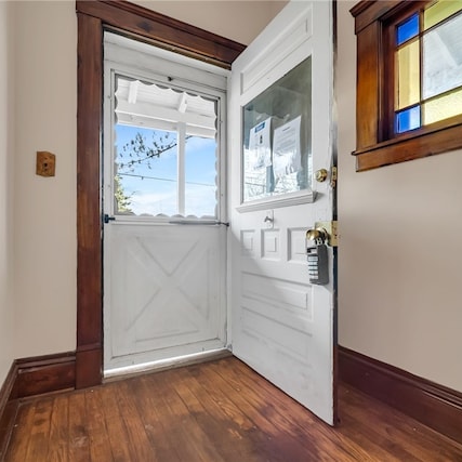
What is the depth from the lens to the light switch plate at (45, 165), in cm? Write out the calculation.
Edges: (46, 151), (46, 177)
True size across the view ≈ 13.6 cm
Size in the image = 177 − 151 = 26 px
Focal length ≈ 290 px
Distance = focal length × true size ÷ size in the image = 290 × 13.6 ÷ 26 = 151.7 cm
